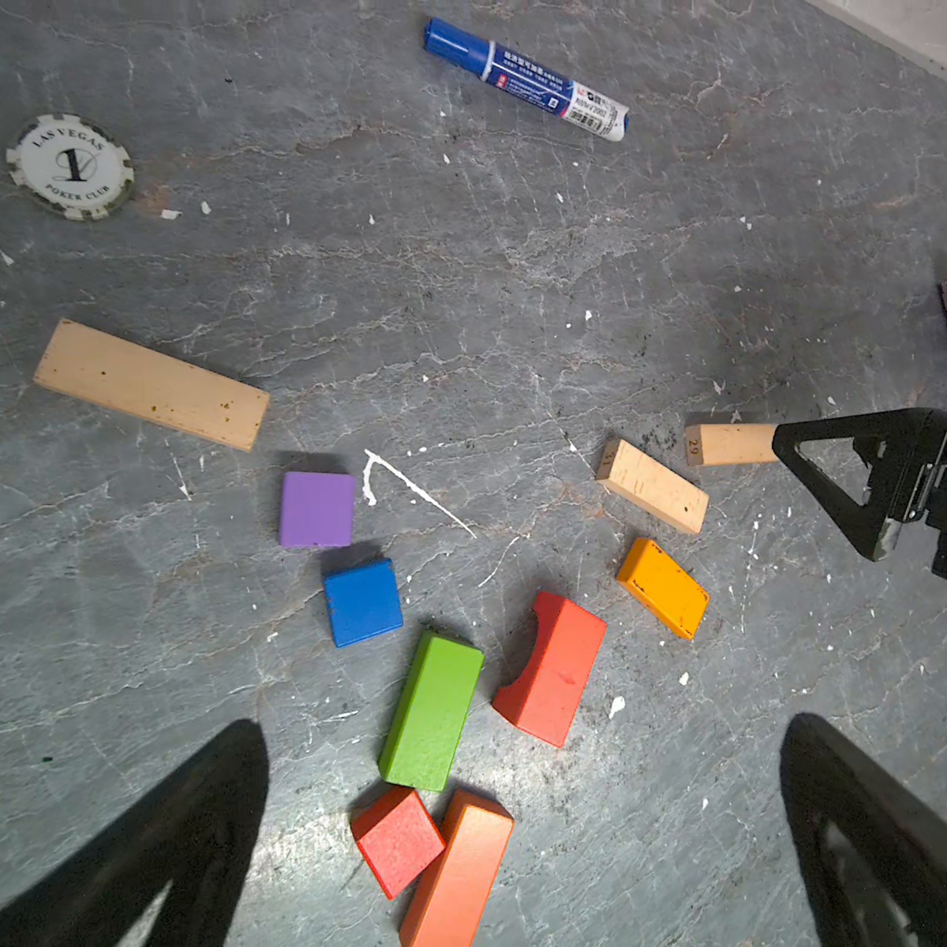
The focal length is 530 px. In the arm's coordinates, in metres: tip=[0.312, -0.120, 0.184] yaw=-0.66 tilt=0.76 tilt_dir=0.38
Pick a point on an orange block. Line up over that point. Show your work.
Orange block: pixel (445, 912)
Spot straight below the gripper: (361, 632)
Offset right in the image: about 0.044 m
Offset up in the image: about -0.118 m
Image right, in the arm's axes = (cos(yaw), sin(yaw)) = (cos(-0.66), sin(-0.66)) = (0.790, -0.613)
Image up, in the arm's axes = (-sin(yaw), cos(yaw)) = (0.613, 0.790)
Move = offset right * image right + offset up * image up = 0.044 * (0.790, -0.613) + (-0.118) * (0.613, 0.790) = (-0.038, -0.120) m
Goal = tip + move = (0.312, -0.120) + (-0.038, -0.120) = (0.274, -0.240) m
Distance to move = sqrt((-0.038)^2 + (-0.120)^2) = 0.126 m
Lined up to begin with (within 0.02 m)? 0.126 >= 0.02, so no
